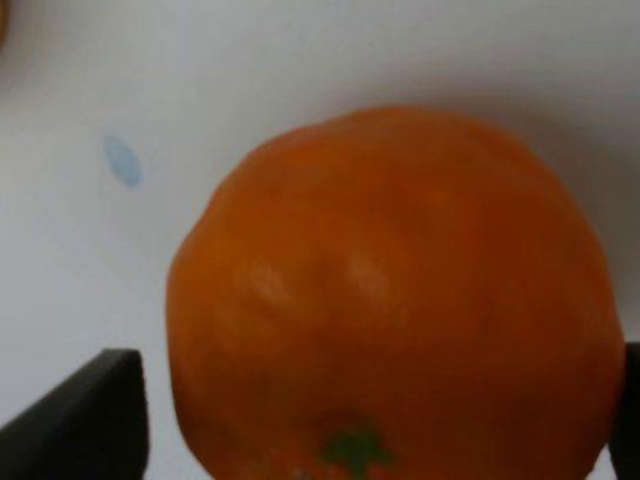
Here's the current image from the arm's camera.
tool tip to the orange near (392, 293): 0.039 meters.
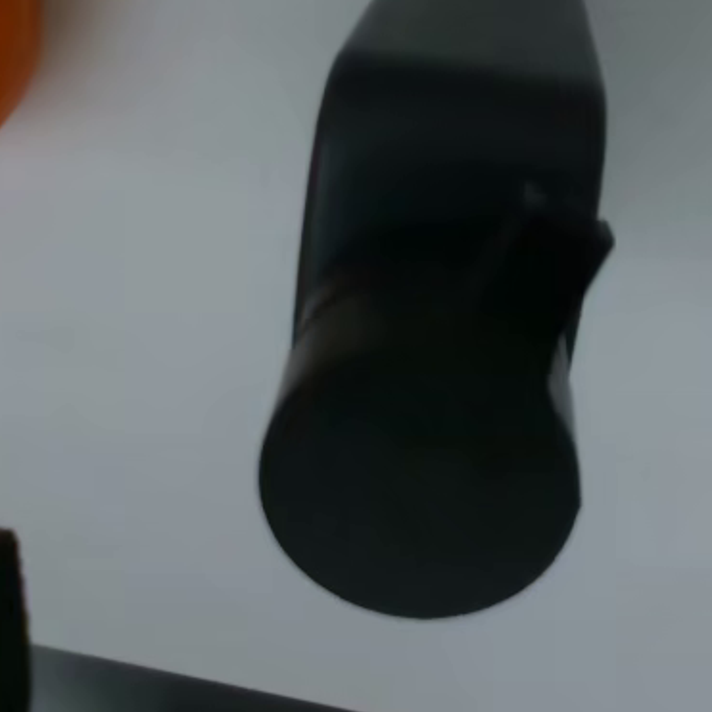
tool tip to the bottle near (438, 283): 0.031 meters.
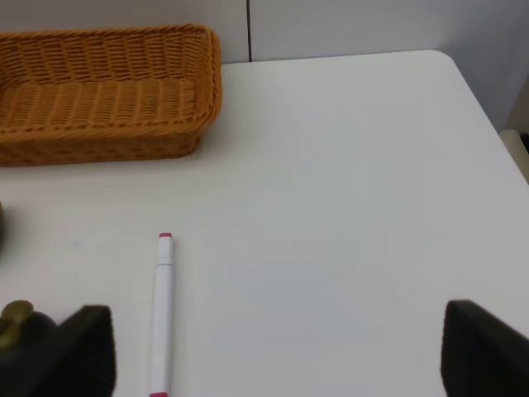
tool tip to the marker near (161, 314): 0.307 meters.
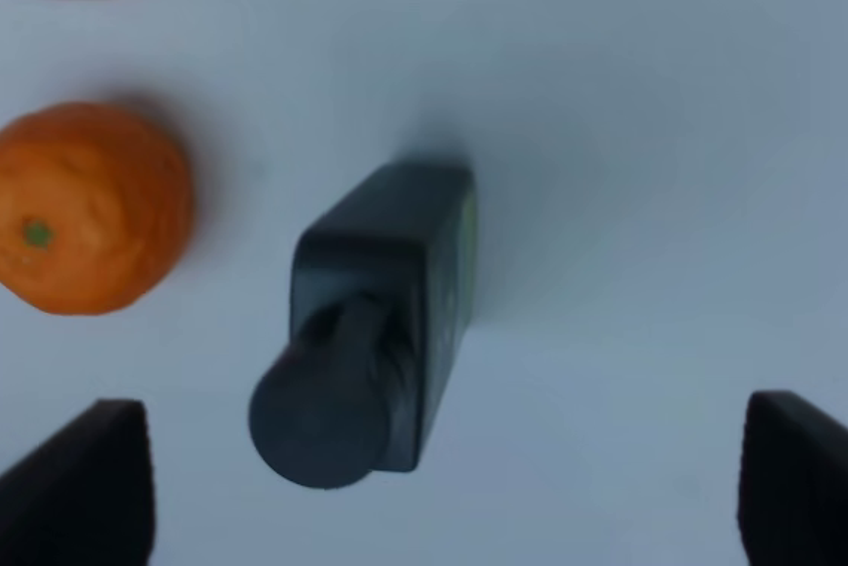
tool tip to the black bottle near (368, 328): 0.079 meters.
